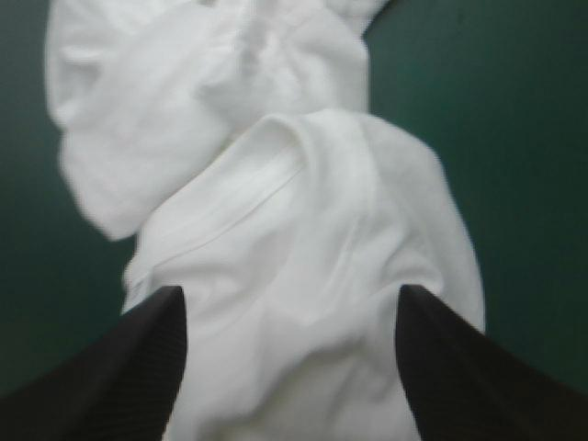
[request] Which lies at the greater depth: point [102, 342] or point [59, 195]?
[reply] point [59, 195]
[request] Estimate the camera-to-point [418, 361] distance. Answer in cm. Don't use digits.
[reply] ten centimetres
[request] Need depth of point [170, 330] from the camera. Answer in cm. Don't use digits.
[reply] ten centimetres
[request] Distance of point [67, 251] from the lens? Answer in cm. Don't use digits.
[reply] twenty-four centimetres
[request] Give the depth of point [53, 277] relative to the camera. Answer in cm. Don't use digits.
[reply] twenty-four centimetres
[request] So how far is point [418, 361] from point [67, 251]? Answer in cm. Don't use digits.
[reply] twenty centimetres
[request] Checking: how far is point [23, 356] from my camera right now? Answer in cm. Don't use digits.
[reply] twenty-three centimetres
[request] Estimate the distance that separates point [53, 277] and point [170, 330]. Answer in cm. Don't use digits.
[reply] sixteen centimetres
